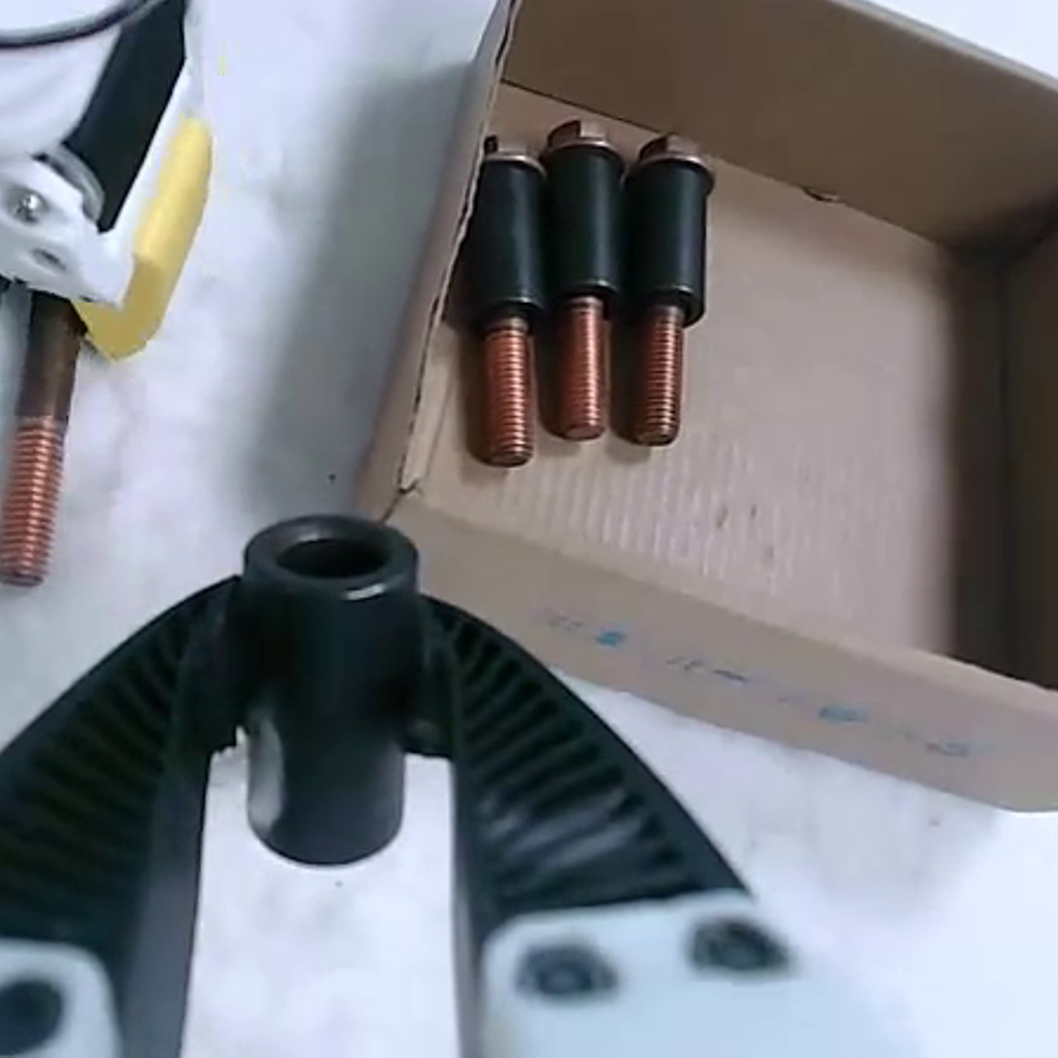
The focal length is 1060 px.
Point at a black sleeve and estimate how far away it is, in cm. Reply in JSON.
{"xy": [327, 728], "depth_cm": 11.8}
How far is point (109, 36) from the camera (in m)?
0.140
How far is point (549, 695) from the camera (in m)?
0.112
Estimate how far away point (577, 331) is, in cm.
21.8
